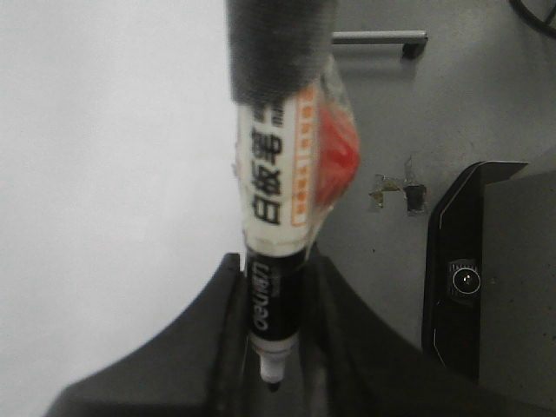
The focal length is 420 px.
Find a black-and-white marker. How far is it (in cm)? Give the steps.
Pixel: (274, 252)
Endpoints: (239, 194), (347, 188)
Apparent span = √((347 − 239)² + (194 − 188)²) = 108 px
True span ≈ 2.9 cm
Distance from the camera = focal length × true span ÷ apparent span = 420 × 2.9 ÷ 108 = 11.3 cm
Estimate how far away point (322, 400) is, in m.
0.081
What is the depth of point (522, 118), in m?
1.053
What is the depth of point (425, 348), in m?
0.927
